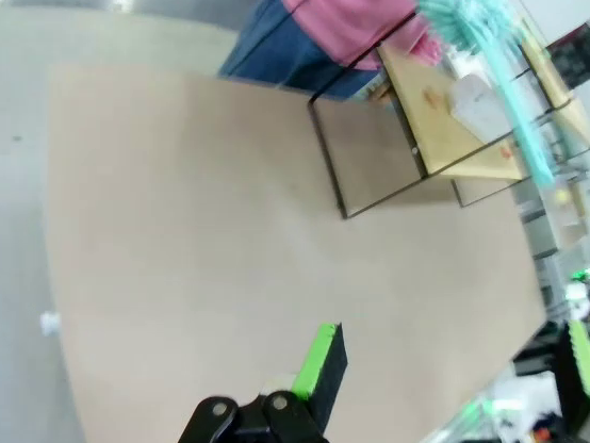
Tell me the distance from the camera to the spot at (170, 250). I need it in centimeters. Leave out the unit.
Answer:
41.7
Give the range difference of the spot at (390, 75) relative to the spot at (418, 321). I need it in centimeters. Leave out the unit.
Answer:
-21.2
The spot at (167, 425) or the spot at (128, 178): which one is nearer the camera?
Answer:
spot at (167, 425)
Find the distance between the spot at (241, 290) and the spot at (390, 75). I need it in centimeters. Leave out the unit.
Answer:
35.4
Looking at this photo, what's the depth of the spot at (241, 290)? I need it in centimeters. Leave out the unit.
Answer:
47.0
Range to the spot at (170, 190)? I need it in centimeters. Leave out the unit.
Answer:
44.6
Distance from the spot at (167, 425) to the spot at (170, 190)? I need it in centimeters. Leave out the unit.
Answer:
26.8
